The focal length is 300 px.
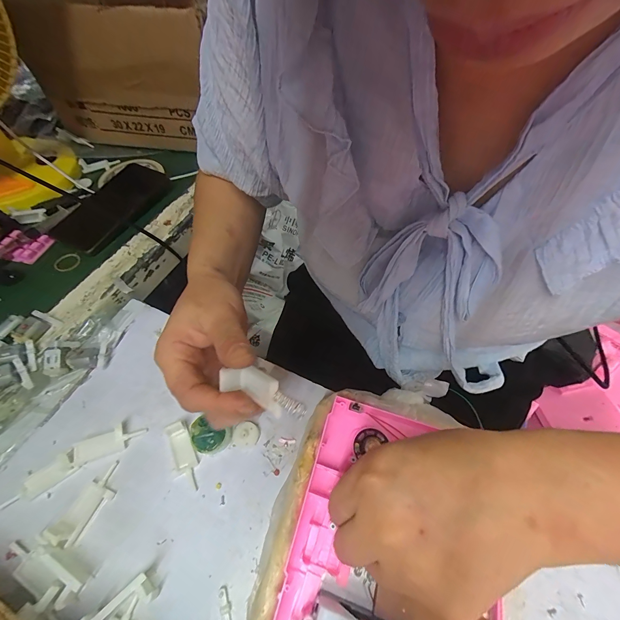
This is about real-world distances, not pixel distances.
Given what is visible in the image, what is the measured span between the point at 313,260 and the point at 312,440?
0.161 metres

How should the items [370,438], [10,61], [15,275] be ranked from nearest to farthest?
[370,438], [15,275], [10,61]

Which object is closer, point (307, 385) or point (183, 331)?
point (183, 331)

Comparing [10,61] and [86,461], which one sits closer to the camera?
[86,461]

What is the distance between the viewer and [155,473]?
0.260 m

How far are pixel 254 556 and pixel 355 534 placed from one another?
12.1 centimetres

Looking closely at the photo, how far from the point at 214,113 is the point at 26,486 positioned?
1.197 feet

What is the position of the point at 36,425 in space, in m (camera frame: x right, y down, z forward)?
(-0.256, 0.109, 0.280)

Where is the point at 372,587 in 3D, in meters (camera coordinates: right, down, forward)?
(0.041, 0.181, 0.194)

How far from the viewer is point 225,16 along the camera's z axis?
0.678ft

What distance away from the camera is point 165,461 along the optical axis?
26.3 centimetres

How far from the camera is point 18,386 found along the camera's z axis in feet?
0.944

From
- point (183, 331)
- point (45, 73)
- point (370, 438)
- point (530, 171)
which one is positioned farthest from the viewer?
point (45, 73)

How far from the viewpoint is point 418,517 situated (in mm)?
142

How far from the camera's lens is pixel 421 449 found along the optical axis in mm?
162

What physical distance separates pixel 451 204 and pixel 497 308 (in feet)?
0.299

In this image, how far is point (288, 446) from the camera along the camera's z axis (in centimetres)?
27.0

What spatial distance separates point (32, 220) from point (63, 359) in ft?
0.867

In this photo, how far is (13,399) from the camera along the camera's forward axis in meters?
0.287

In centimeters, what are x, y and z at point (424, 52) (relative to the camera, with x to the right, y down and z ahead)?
(5.6, -12.7, 14.7)

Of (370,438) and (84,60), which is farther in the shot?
(84,60)

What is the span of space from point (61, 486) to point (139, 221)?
1.120 ft

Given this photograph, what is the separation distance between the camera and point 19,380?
0.286 m
